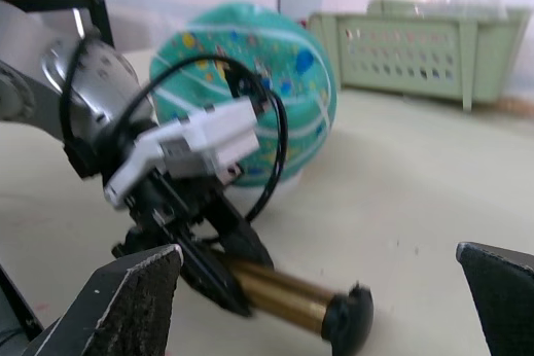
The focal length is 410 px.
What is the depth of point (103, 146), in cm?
24.1
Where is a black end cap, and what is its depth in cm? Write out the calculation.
Pixel: (348, 317)
Opposite edges: (325, 315), (370, 330)
Size in pixels = √((370 - 325)² + (330 - 315)²) = 47 px
True size ≈ 3.0 cm
Distance from the camera = focal length · true size / size in pixels = 410 · 3.0 / 47 = 26.2 cm
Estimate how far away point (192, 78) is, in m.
0.367
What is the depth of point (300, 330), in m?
0.264
